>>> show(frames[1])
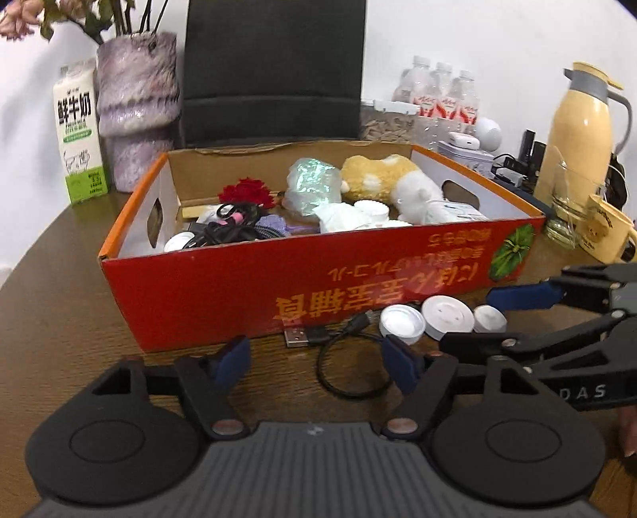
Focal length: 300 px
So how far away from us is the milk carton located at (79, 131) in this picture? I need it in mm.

The camera is 308 millimeters from the milk carton located at (79, 131).

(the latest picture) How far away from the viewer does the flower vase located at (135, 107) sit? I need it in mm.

Estimated at 305 millimeters.

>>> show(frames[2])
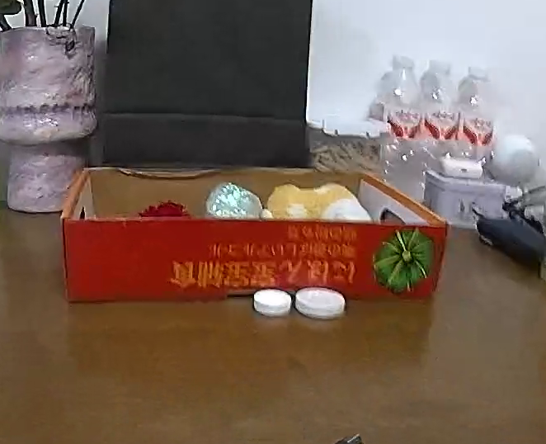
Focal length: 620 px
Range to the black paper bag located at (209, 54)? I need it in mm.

It's 751 millimeters away.

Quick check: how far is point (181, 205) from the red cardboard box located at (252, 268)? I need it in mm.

Close to 185 millimeters.

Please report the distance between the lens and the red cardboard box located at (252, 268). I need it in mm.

The depth is 506 millimeters.

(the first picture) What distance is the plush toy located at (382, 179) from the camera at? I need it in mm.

Approximately 329 millimeters.

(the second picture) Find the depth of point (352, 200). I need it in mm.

683 millimeters, roughly.

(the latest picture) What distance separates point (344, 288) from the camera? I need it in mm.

Estimated at 529 millimeters.

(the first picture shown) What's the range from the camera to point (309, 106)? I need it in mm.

I'd say 383 millimeters.

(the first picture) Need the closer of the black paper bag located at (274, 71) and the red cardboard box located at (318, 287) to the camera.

The red cardboard box is closest.

